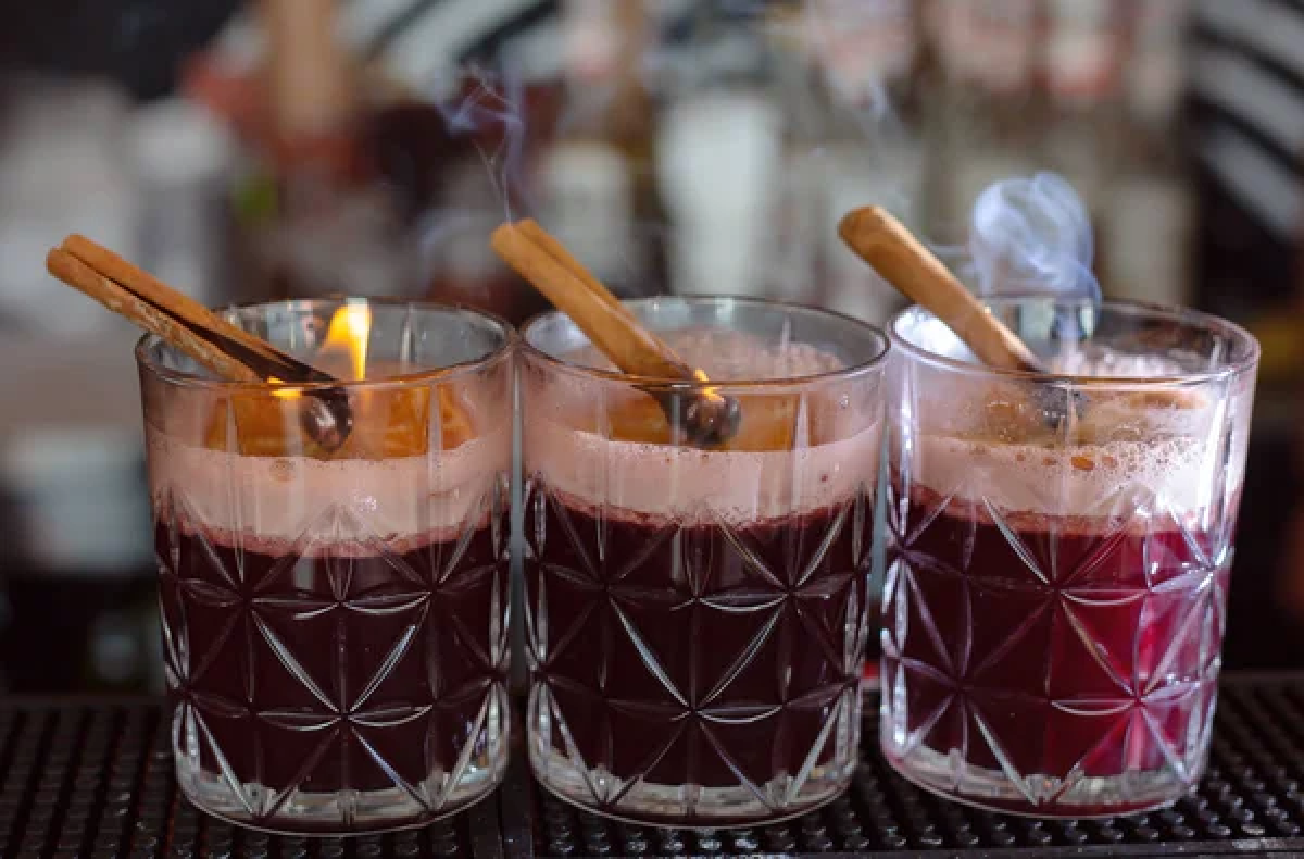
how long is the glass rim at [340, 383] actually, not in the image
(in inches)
I'd say 3.3 inches.
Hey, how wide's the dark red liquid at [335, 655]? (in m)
Just about 0.076 metres.
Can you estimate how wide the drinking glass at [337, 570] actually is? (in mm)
It measures about 78 millimetres.
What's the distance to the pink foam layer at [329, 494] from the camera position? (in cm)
Roughly 53.1 centimetres from the viewpoint.
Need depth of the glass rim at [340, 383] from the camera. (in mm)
Maybe 524 millimetres.
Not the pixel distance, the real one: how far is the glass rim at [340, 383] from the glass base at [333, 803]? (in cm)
Around 9.9 centimetres.
